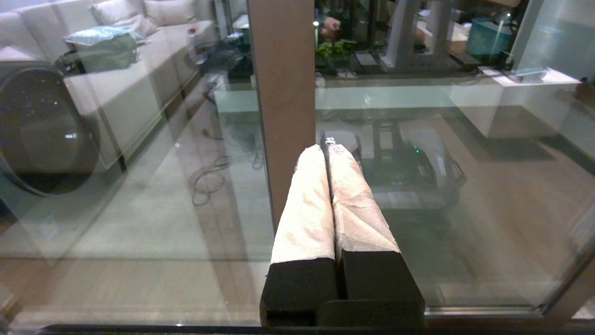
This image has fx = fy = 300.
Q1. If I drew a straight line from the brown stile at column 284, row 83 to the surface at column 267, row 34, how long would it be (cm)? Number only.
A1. 6

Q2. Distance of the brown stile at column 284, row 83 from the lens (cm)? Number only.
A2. 36

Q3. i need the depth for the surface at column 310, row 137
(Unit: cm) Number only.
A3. 40

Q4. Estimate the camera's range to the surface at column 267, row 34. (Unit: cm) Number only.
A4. 32

